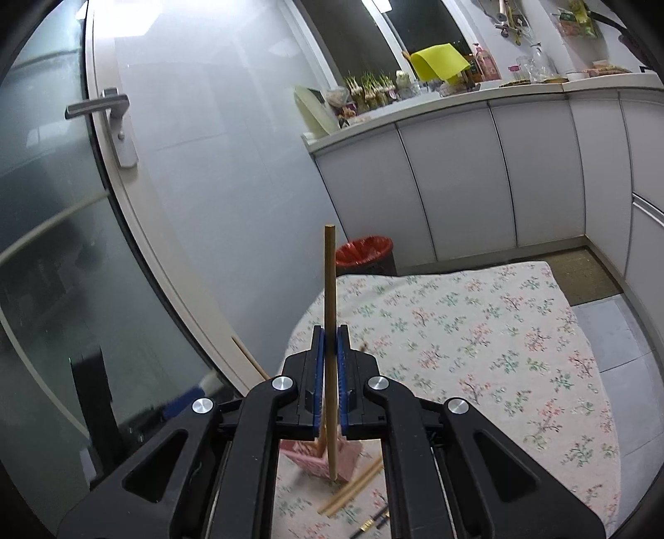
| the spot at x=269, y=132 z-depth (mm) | 831 |
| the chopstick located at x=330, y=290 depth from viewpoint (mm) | 131 |
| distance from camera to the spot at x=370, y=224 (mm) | 1156 |
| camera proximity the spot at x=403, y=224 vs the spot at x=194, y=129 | spot at x=194, y=129 |
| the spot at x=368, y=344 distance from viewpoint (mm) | 512 |
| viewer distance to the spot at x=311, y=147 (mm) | 1040 |
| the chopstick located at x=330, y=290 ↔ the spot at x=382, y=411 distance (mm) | 72 |
